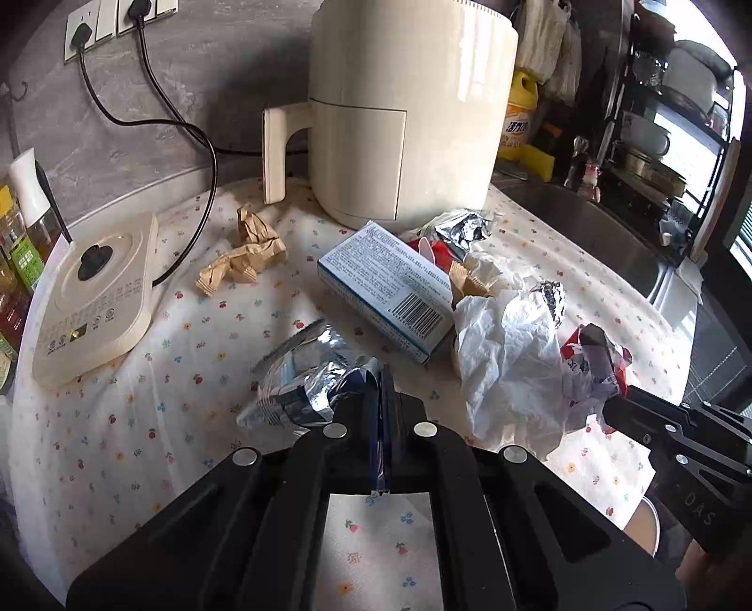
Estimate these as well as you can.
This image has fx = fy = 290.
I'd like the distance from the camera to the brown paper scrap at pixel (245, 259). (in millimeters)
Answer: I'd say 227 millimeters.
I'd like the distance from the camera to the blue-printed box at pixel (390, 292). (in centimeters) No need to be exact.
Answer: Roughly 20 centimeters.
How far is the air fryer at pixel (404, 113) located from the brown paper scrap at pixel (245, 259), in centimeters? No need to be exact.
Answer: I get 18 centimeters.
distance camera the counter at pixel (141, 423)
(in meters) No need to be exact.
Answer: Approximately 0.14 meters.
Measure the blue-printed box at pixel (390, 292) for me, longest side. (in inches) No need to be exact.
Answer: 4 inches or so.
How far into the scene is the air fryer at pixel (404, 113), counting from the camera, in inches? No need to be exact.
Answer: 8 inches from the camera.
